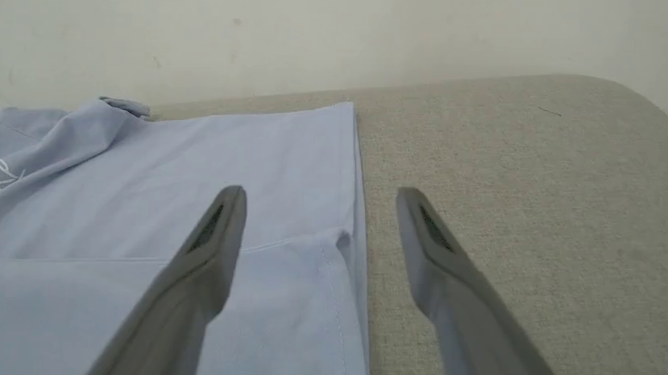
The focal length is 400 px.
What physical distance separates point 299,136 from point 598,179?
235mm

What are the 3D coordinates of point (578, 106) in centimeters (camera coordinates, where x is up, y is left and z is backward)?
(7.6, -22.9, -37.0)

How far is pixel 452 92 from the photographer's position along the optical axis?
405 millimetres

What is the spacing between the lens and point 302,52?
52.1 cm

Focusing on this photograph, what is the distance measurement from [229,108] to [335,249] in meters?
0.246

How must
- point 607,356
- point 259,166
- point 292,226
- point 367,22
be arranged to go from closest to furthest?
point 607,356 → point 292,226 → point 259,166 → point 367,22

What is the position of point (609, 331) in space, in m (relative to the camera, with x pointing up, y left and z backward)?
(-0.075, -0.144, -0.208)

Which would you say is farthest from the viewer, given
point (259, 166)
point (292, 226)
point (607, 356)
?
point (259, 166)

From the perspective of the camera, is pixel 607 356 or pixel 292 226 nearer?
pixel 607 356

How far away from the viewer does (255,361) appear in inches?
7.96

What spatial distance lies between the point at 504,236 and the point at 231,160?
0.214m

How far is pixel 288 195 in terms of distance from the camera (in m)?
0.290

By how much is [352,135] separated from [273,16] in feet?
0.794

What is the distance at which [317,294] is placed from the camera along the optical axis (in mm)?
226

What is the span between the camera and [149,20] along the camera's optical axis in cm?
49.5

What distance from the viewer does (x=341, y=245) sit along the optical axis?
0.250 m

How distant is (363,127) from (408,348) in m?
0.207

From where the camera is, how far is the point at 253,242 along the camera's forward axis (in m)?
0.257

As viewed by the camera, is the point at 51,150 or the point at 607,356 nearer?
the point at 607,356

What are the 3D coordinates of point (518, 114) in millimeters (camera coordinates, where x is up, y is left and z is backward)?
(67, -168, -362)

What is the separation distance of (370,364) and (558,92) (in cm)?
33.5

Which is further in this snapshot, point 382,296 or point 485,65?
point 485,65

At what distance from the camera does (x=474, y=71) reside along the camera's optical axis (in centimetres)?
53.2
